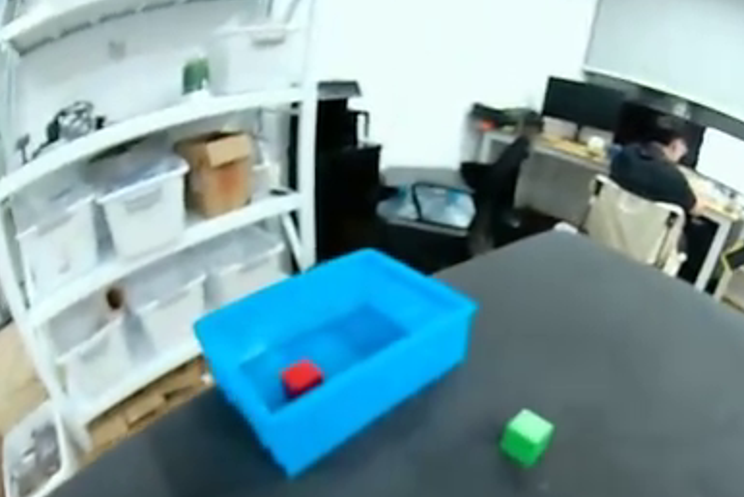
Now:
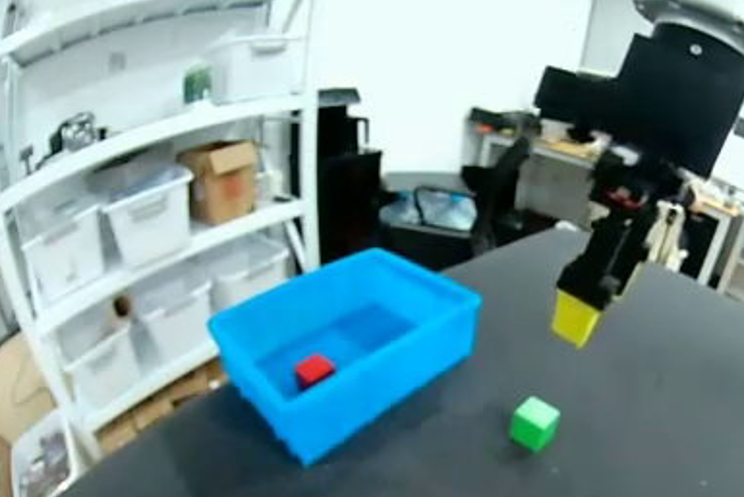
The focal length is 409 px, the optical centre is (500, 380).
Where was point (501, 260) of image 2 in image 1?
[497, 263]
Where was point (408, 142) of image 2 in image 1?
[408, 137]
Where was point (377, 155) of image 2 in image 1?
[376, 149]
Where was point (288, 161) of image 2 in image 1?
[287, 153]
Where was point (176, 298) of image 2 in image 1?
[170, 290]
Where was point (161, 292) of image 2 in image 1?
[155, 284]
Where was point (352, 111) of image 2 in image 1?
[352, 104]
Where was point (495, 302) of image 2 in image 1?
[490, 308]
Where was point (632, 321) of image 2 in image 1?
[628, 329]
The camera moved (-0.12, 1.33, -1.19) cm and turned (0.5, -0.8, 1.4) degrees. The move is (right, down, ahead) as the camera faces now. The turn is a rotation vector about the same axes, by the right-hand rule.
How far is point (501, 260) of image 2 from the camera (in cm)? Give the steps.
In image 1: (497, 263)
Lens distortion: small
Corrected for the turn = (497, 263) rotated by (-0.5, 0.8, -1.4) degrees = (500, 267)
Parallax in y = 267 - 260 = 7 px, too small to triangulate
Estimated depth ~ 66.2 cm
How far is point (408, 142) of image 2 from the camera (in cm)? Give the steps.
In image 1: (408, 137)
Lens distortion: too large to triangulate
Estimated depth ~ 201.0 cm
